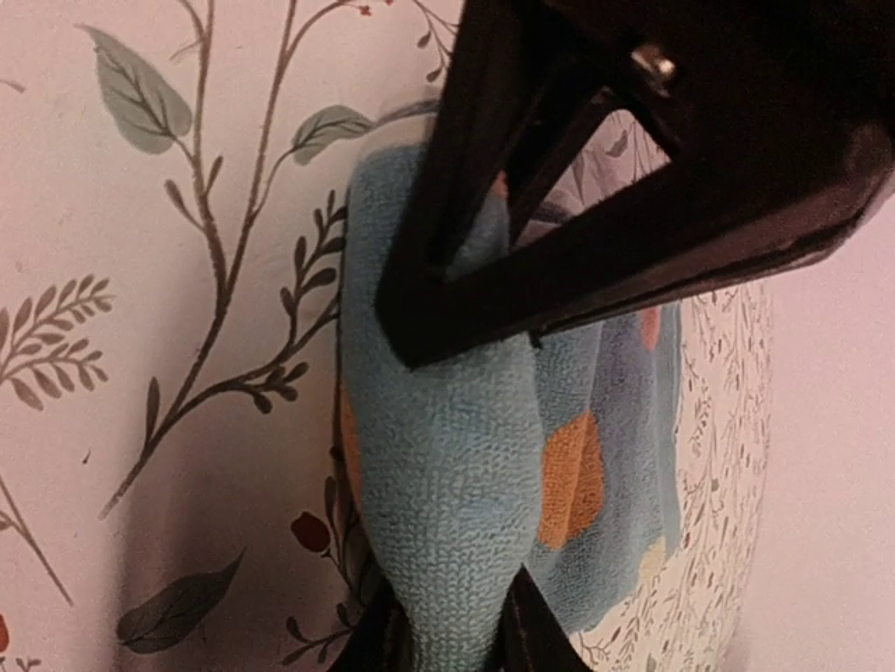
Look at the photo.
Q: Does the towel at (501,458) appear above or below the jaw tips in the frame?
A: above
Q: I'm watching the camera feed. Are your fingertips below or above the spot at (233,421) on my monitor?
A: below
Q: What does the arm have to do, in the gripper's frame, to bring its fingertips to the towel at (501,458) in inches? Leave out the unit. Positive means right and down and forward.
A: 0.3, -1.4, -0.1
